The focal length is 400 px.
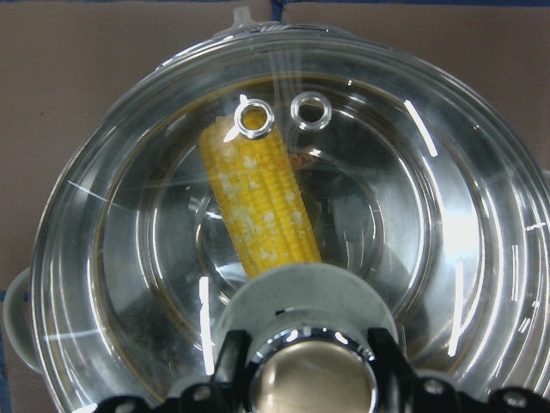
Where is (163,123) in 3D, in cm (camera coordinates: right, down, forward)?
(-5.5, -4.0, 19.4)

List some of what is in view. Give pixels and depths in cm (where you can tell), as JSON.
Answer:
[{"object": "glass", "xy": [413, 215]}, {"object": "knob", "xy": [311, 378], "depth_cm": 12.9}, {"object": "corn", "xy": [258, 215], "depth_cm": 22.8}]

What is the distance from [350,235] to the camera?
0.277m

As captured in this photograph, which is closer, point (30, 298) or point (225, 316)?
point (225, 316)

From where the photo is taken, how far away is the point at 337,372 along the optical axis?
130 millimetres

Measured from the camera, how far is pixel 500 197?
19.4 cm

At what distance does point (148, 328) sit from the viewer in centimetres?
22.8

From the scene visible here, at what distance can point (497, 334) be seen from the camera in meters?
0.201

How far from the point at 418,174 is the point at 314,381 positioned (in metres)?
0.144

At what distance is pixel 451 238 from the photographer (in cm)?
22.8

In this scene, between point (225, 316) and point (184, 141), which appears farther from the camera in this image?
point (184, 141)

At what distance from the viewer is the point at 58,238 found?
0.604 feet

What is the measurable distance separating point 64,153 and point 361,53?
0.818 ft

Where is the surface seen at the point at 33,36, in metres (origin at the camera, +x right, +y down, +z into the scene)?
(-0.184, -0.128, 0.300)

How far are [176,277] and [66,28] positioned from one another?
20.8 cm

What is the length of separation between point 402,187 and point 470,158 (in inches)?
2.15

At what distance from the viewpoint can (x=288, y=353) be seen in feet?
0.427

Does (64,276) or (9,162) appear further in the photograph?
(9,162)
